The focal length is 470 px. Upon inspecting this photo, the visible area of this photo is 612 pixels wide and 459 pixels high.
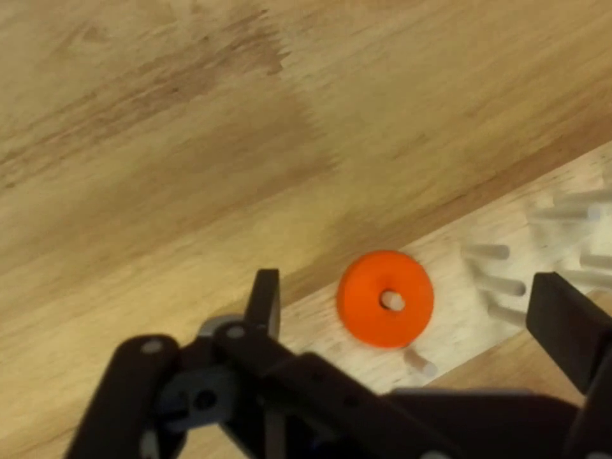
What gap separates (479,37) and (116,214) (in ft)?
0.560

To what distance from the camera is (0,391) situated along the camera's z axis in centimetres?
17.5

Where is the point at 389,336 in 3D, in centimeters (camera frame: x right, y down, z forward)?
(3.3, 4.2, 18.5)

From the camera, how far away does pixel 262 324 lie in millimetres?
124

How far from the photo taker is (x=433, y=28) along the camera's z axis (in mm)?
202

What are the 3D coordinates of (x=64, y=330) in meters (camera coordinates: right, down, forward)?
(-0.091, 0.038, 0.178)

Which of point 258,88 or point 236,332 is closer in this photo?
point 236,332

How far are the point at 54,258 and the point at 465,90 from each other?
18.1cm

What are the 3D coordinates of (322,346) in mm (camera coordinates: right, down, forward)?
(7, 47, 189)

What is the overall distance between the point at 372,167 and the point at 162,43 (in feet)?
0.320

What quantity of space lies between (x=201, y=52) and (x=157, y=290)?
9.6 cm

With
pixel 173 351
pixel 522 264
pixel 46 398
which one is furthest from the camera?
pixel 522 264

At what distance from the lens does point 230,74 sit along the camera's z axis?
7.45 inches

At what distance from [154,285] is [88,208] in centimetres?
3.9

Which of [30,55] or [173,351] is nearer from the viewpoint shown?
[173,351]

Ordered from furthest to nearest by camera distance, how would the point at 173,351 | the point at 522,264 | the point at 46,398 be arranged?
the point at 522,264 > the point at 46,398 > the point at 173,351

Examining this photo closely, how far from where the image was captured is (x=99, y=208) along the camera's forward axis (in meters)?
0.181

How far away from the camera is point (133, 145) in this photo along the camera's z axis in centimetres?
18.3

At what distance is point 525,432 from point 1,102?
0.198 m

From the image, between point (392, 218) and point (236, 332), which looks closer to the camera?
point (236, 332)

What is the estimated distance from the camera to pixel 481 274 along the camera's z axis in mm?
197

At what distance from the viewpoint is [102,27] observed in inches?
7.19

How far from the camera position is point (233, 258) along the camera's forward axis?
7.40 inches
